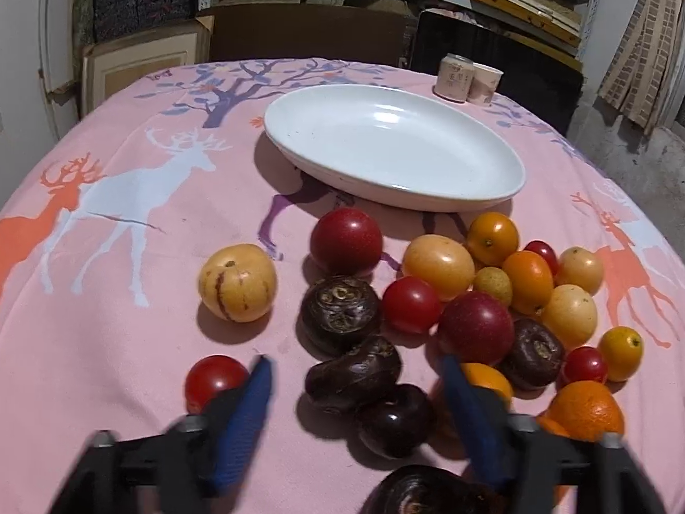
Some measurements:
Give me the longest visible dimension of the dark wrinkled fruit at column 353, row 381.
about 3.8 cm
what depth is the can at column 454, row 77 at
about 48.5 cm
